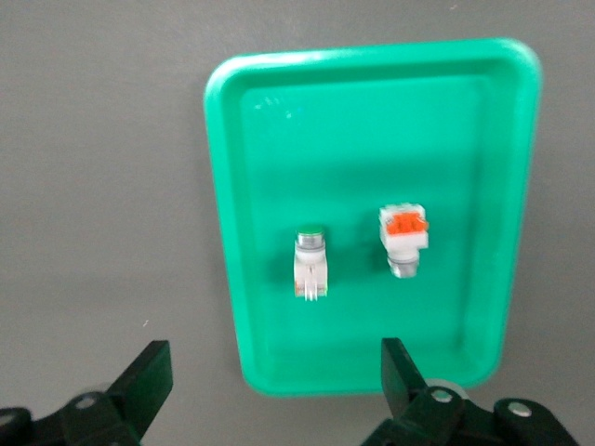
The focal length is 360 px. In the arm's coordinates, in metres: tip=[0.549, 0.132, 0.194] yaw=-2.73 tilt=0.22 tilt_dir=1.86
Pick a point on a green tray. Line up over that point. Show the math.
Green tray: pixel (325, 137)
Going straight down, the gripper lands at: (294, 233)
Gap right in the picture ≈ 0.029 m
Gap up in the picture ≈ 0.089 m
Picture right, in the arm's axes = (cos(yaw), sin(yaw)) = (cos(-2.73), sin(-2.73)) = (-0.916, -0.400)
Picture up, in the arm's axes = (-sin(yaw), cos(yaw)) = (0.400, -0.916)
Move = gap right × picture right + gap up × picture up = 0.029 × (-0.916, -0.400) + 0.089 × (0.400, -0.916) = (0.009, -0.093) m
New position = tip + move = (0.549, 0.132) + (0.009, -0.093) = (0.558, 0.039) m
Length of the move = √(0.009² + (-0.093)²) = 0.093 m
Lined up to begin with (within 0.02 m)? 0.093 ≥ 0.02, so no
